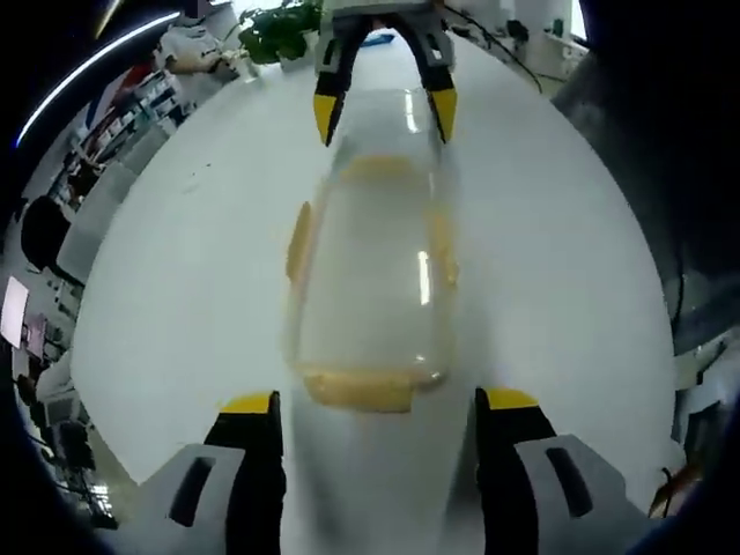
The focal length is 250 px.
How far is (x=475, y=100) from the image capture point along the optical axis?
270 mm

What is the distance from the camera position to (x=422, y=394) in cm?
13.3

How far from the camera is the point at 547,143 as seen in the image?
0.694ft

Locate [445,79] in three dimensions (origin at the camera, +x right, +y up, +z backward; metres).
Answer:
(0.058, 0.168, -0.152)

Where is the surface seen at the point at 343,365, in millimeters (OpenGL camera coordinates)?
(-21, -56, -147)

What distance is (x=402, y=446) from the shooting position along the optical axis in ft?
0.40

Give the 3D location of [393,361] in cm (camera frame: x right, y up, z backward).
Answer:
(1.0, -5.2, -14.4)

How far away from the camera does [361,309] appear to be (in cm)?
16.2

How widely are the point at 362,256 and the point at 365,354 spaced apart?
71 millimetres

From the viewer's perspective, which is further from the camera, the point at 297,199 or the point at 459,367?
the point at 297,199

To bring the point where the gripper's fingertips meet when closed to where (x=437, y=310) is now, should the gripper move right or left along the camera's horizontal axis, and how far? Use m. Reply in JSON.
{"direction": "right", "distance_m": 0.041}

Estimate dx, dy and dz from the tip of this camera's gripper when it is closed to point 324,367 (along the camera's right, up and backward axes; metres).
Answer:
(-0.032, -0.008, -0.024)

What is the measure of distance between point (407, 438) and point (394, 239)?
138 mm

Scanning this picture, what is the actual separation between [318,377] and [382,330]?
5.2 centimetres

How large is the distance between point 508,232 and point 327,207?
15.3 centimetres

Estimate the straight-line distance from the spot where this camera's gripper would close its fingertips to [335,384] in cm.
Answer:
3.5

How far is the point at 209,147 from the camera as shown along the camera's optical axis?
0.36 meters

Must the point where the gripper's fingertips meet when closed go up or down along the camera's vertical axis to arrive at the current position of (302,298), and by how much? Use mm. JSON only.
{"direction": "up", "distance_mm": 34}

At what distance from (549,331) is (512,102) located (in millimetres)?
343

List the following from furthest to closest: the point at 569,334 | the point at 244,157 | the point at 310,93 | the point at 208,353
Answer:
1. the point at 310,93
2. the point at 244,157
3. the point at 208,353
4. the point at 569,334

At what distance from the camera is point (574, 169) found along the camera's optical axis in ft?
0.62

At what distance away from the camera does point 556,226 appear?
165 millimetres

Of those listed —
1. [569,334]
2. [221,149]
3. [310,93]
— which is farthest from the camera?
[310,93]

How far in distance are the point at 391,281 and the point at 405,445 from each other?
0.357ft

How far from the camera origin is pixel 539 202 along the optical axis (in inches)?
6.98

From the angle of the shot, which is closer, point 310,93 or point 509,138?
point 509,138

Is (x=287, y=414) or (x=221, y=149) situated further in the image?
(x=221, y=149)
